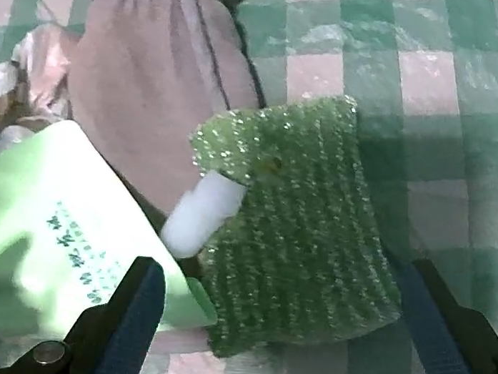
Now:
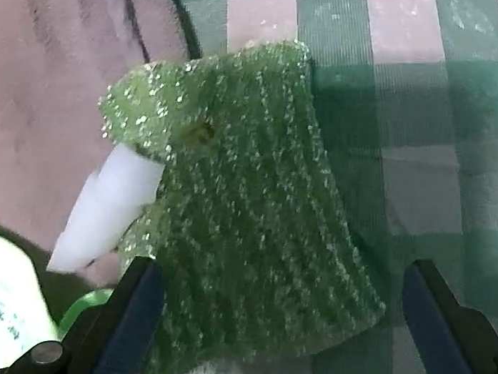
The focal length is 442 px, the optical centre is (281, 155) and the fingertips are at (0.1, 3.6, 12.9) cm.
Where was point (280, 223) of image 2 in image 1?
[328, 237]
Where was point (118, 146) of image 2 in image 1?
[209, 172]
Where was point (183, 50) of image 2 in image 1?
[254, 99]
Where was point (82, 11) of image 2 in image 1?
[175, 63]
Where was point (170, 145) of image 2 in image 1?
[248, 174]
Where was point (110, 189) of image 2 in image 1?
[203, 204]
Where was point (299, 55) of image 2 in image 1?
[348, 108]
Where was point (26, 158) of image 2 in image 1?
[128, 177]
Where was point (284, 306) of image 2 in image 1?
[328, 300]
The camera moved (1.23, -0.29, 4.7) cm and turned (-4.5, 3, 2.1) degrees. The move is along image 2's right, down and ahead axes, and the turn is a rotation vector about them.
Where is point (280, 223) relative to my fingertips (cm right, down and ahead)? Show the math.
Same point in image 1: (328, 237)
Lens distortion: too large to triangulate
Depth by eye ~ 13.1 cm
Right of the camera = (x - centre x) * depth / focal length = (280 - 281) * 13.1 / 442 = 0.0 cm
Down from the camera = (y - centre y) * depth / focal length = (223 - 155) * 13.1 / 442 = 2.0 cm
Offset = (right, down, depth) - fingertips = (0.0, 2.0, 13.1) - (0.1, 3.6, 12.9) = (-0.1, -1.6, 0.2) cm
Between the fingers? maybe
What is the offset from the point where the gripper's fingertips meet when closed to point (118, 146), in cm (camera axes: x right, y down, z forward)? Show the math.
Same point in image 1: (209, 172)
Lens distortion: too large to triangulate
Depth by eye ~ 12.7 cm
Right of the camera ~ -4.9 cm
Down from the camera ~ -0.3 cm
Offset = (right, down, depth) - fingertips = (-4.9, -0.3, 12.7) - (0.1, 3.6, 12.9) = (-5.0, -3.9, -0.2) cm
Between the fingers? no
